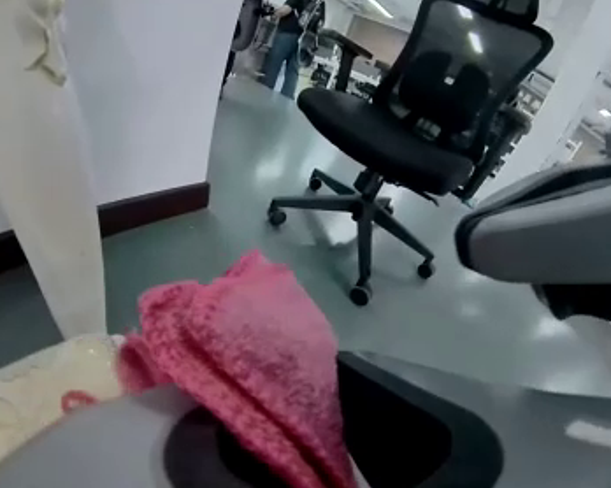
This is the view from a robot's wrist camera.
In camera coordinates, the point at (487, 116) has a depth of 756mm.
Going straight from the point at (222, 76) to the point at (395, 269) covers 872mm.
Relative to the camera, the point at (395, 269) is deeper than the point at (471, 262) by 887mm.
